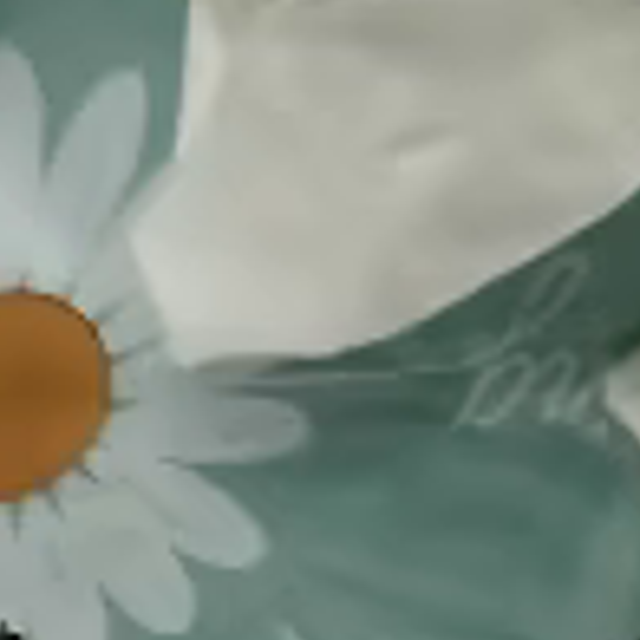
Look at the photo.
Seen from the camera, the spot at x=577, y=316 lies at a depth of 33.0 cm.
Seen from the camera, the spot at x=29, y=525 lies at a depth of 27.8 cm.
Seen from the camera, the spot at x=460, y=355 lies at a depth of 31.8 cm.
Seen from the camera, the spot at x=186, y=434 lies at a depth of 29.0 cm.
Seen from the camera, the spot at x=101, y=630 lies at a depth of 28.8 cm.
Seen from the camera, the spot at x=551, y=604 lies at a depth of 34.1 cm.
